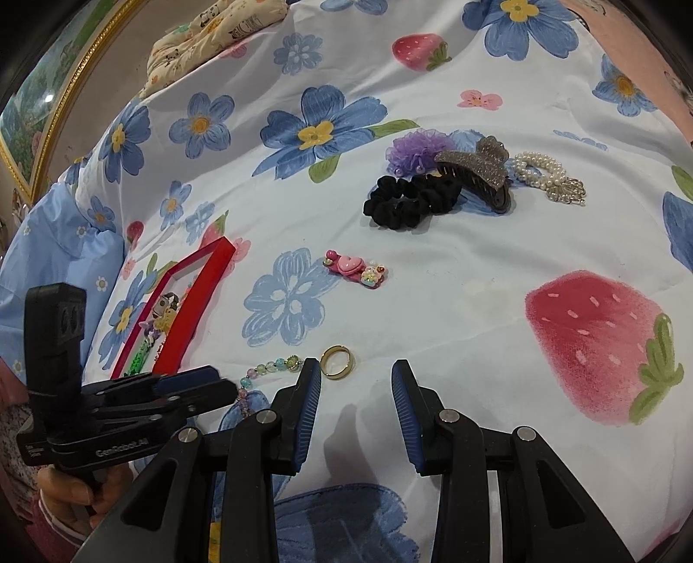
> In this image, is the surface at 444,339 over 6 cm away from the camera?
yes
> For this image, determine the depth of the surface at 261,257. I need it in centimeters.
It's roughly 29.6 cm from the lens.
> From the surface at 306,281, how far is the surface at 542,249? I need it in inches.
7.7 in or so.
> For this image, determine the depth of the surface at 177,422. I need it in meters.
Roughly 0.113 m from the viewpoint.
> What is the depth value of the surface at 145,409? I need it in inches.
It's 4.2 in away.
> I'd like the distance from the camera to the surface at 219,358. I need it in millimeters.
Estimated at 225 mm.
